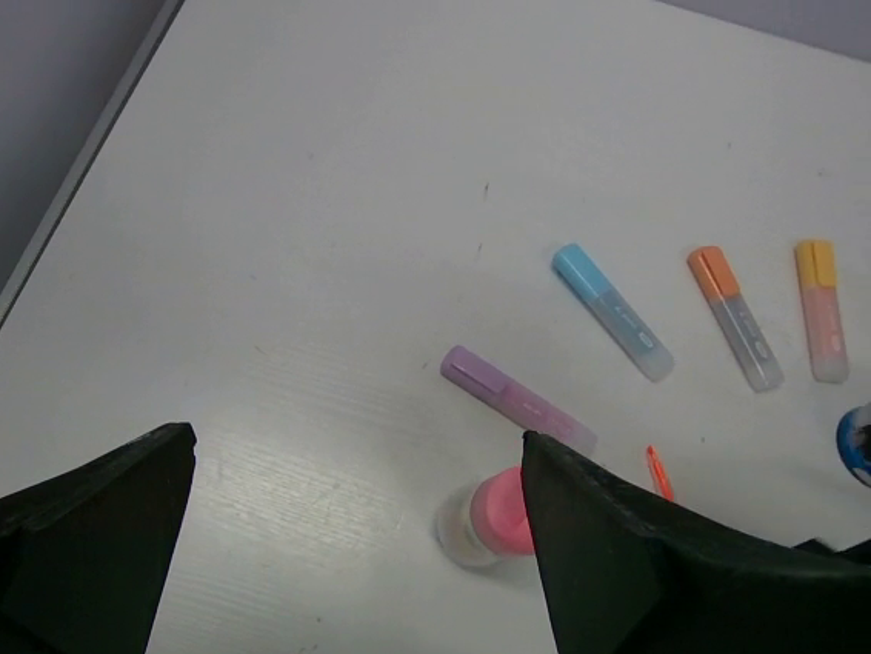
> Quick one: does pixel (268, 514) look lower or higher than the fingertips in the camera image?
lower
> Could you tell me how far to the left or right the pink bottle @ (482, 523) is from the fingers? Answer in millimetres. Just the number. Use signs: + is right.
+55
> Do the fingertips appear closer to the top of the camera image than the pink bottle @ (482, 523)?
yes
